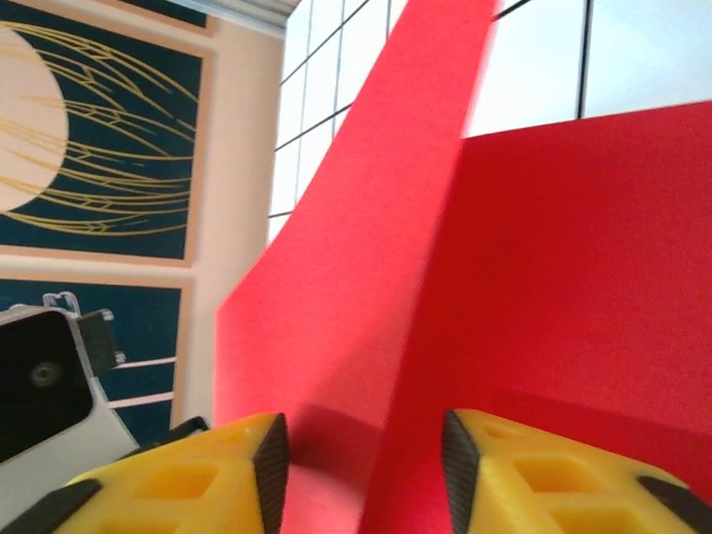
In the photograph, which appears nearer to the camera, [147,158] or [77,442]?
[77,442]

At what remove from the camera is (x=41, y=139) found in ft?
1.879

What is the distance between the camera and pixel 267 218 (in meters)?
0.702

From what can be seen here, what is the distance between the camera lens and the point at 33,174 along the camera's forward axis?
57.0cm

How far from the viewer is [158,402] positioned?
64.4 centimetres

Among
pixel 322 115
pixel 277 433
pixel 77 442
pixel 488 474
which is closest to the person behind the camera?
pixel 488 474

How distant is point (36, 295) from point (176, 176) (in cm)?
24.4

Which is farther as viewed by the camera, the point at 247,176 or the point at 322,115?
the point at 247,176

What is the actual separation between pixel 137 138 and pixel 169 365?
33.3 cm

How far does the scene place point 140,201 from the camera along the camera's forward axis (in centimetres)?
62.9

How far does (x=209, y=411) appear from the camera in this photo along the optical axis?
0.674 metres

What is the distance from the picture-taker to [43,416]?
0.473 ft

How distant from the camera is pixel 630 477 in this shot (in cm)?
6.2

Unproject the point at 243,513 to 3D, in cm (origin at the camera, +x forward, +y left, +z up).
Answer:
(6.3, 1.6, -3.5)

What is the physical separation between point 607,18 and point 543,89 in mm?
42

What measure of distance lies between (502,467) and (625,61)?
0.703 feet

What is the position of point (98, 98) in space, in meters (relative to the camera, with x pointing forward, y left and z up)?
(0.601, 0.355, 0.239)

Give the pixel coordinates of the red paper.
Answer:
(501, 279)
